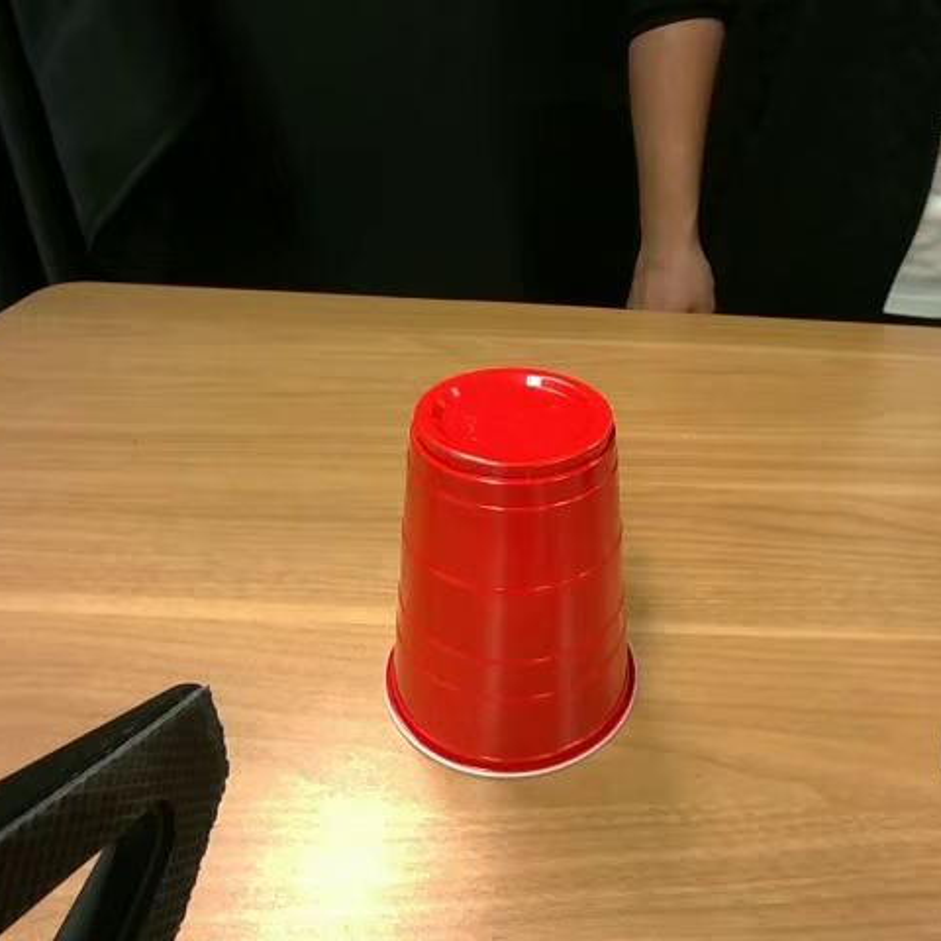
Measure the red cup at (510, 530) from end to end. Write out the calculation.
Actual size ≈ 13.6 cm
Edges: (510, 369), (510, 775)
Size in pixels = 775 - 369 = 406 px
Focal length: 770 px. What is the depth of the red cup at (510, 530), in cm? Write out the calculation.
Depth = focal length × actual size / size in pixels = 770 × 13.6 / 406 = 25.8 cm
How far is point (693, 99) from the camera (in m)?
0.595
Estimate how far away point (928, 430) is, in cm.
48.1
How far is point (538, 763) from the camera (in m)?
0.260
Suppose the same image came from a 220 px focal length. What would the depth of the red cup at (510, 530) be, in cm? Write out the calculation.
Depth = focal length × actual size / size in pixels = 220 × 13.6 / 406 = 7.4 cm
